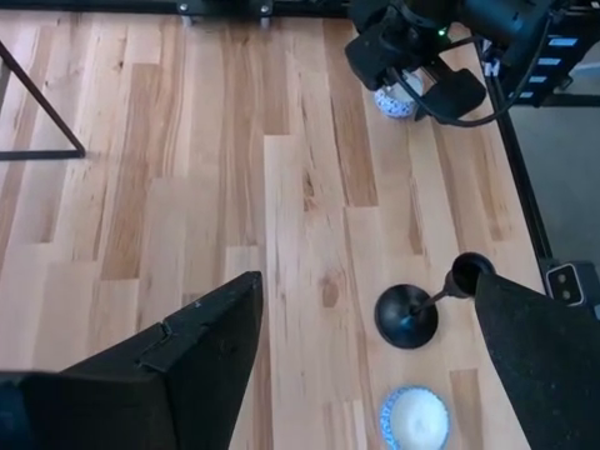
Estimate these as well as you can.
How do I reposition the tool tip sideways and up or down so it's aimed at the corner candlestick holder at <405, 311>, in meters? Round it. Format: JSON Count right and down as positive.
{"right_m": 0.06, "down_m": 0.17}
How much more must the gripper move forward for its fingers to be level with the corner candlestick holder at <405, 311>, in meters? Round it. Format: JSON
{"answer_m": 0.27}
